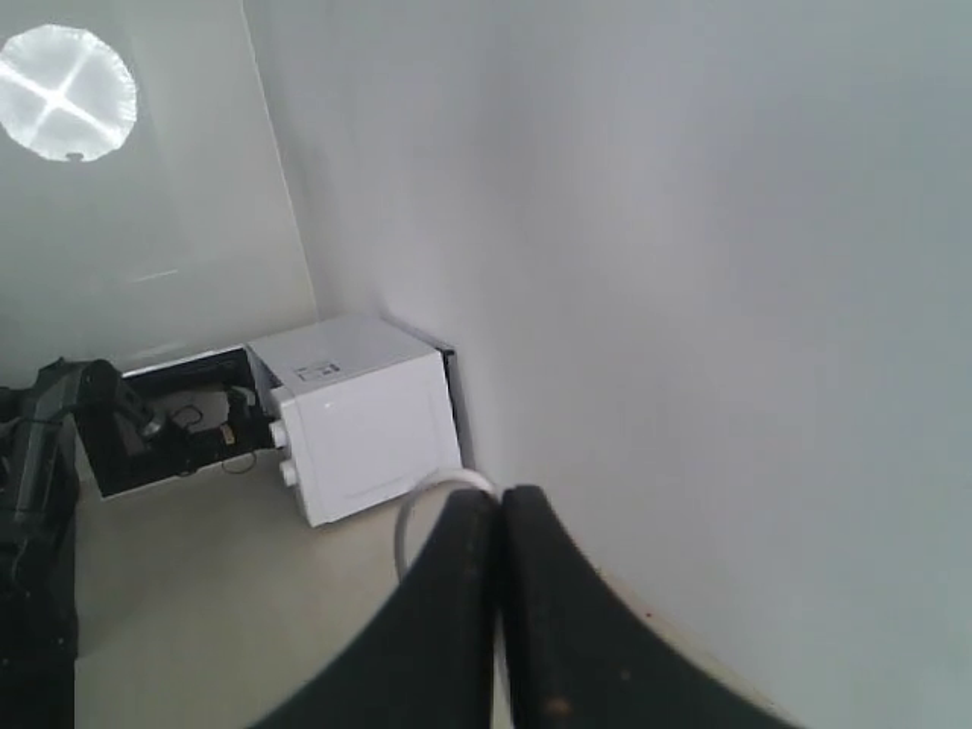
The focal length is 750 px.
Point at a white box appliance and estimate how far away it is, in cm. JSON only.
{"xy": [356, 391], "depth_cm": 128.6}
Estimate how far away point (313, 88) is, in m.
1.620
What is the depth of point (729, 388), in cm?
72.3
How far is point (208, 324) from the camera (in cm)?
204.6
